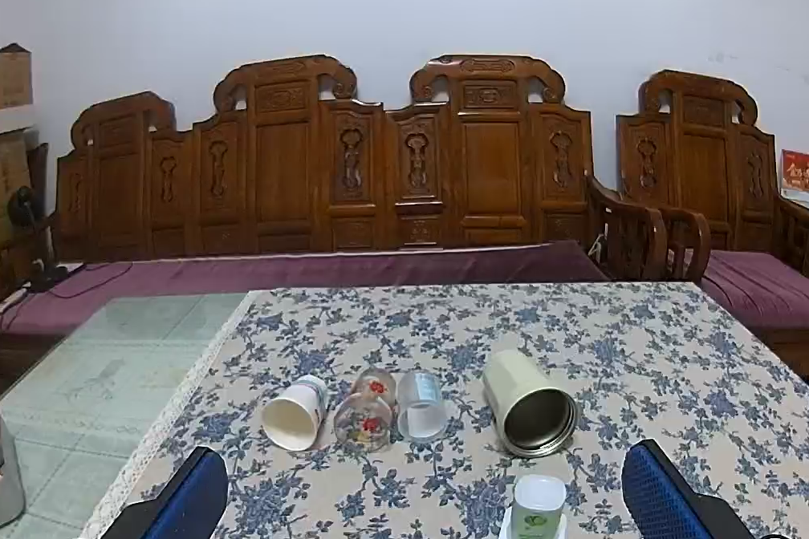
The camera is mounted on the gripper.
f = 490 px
200 mm: is the white paper cup at x=295, y=414 wider than that? Format: JSON
Answer:
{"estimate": false}
How far away from the viewer does the white paper cup at x=295, y=414 sit (mm)? Format: JSON
Answer:
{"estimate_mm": 549}
